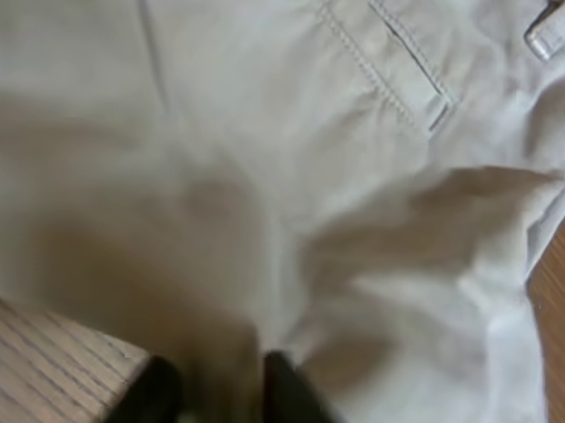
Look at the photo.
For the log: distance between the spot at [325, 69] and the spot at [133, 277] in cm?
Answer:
10.8 cm
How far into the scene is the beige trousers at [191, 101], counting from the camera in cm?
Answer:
17.6 cm
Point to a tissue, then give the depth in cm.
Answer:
Tissue not found
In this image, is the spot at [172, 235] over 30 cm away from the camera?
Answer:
No
